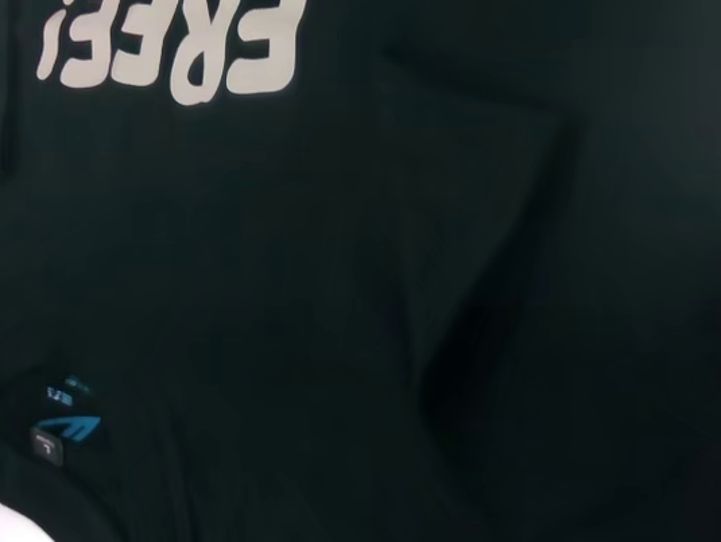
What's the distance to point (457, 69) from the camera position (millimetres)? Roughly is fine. 257
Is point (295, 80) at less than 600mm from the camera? yes
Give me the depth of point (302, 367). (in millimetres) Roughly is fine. 274
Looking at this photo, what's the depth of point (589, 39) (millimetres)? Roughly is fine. 231
